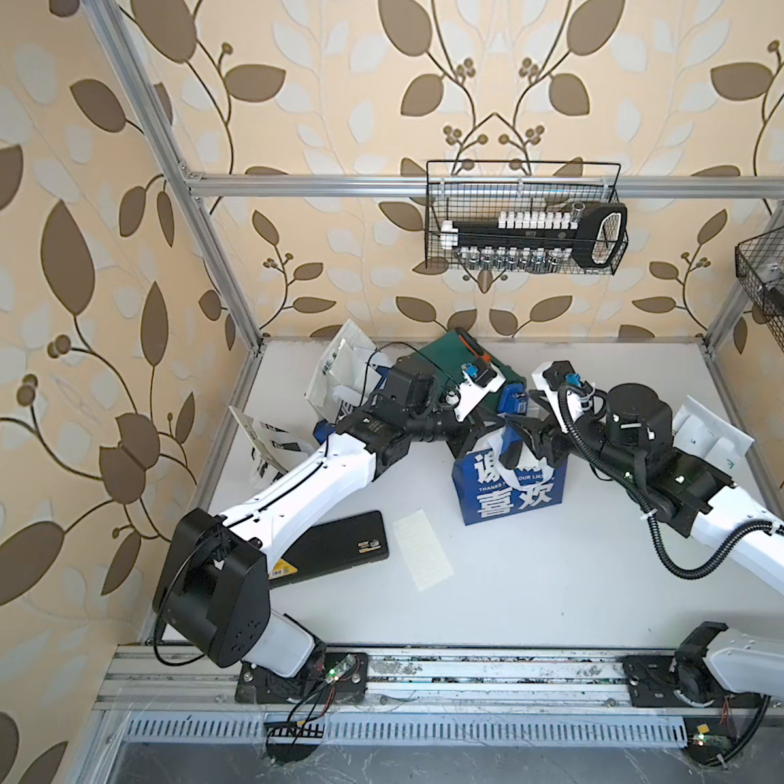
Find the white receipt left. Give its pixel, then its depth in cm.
(428, 562), 88.1 cm
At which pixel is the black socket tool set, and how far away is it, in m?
(590, 236), 0.828 m
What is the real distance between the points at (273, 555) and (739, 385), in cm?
114.6
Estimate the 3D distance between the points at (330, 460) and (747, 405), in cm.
104.6
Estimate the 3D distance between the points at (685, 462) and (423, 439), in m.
0.337
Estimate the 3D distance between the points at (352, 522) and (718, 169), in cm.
96.8
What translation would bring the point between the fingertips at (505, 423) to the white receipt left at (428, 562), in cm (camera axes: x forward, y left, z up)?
10.2, 12.9, -26.3
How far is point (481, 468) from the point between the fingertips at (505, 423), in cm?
10.4
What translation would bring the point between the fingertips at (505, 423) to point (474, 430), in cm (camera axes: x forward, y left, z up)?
-9.1, 5.4, -0.4
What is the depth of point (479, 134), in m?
0.873
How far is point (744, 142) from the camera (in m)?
0.886
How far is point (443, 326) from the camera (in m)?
1.235
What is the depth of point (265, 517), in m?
0.469
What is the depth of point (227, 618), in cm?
42.6
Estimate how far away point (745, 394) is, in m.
1.165
